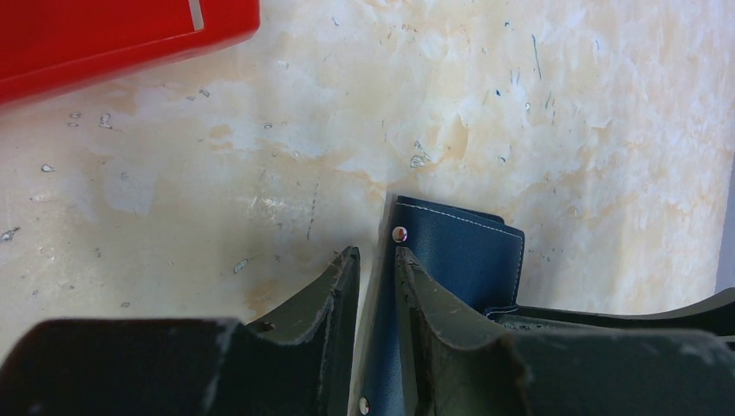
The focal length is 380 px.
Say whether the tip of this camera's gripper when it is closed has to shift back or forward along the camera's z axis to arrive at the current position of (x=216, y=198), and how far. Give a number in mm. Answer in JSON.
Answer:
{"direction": "back", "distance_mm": 26}

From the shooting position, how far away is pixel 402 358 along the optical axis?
0.475ft

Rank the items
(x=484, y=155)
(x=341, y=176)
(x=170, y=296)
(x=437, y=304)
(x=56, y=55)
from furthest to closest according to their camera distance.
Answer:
(x=484, y=155) > (x=341, y=176) > (x=170, y=296) > (x=437, y=304) > (x=56, y=55)

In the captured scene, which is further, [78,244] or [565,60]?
[565,60]

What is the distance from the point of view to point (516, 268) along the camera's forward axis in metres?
0.19

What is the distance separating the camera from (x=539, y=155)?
216 millimetres

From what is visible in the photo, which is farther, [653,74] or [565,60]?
[653,74]

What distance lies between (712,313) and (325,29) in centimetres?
21.2

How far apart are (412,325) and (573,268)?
0.607 ft

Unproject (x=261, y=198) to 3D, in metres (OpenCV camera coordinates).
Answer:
(-0.039, -0.003, 0.131)

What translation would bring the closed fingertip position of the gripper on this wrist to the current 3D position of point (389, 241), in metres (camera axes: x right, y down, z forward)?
(0.007, -0.005, 0.012)

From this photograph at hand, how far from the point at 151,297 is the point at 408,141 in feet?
0.37

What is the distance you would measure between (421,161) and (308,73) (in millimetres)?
63

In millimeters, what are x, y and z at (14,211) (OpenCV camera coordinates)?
(-93, 1, 96)

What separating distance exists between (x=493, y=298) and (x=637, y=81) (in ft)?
0.71

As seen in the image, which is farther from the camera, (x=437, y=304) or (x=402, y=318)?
(x=402, y=318)

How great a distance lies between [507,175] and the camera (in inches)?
7.97

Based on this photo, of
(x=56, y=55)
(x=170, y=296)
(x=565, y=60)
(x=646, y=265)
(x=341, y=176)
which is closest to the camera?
(x=56, y=55)

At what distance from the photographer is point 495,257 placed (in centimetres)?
17.8

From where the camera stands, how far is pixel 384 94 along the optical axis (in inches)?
6.09

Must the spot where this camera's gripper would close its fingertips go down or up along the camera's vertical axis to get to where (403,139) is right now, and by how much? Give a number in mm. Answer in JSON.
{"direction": "up", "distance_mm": 49}

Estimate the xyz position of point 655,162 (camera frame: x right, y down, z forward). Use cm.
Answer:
(23.1, -3.7, 30.3)

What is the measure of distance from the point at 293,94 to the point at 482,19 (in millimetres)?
107

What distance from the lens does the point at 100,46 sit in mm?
75

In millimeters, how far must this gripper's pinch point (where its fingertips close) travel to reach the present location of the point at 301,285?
30

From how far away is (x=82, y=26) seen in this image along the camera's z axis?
7.1cm

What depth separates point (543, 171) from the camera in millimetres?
220
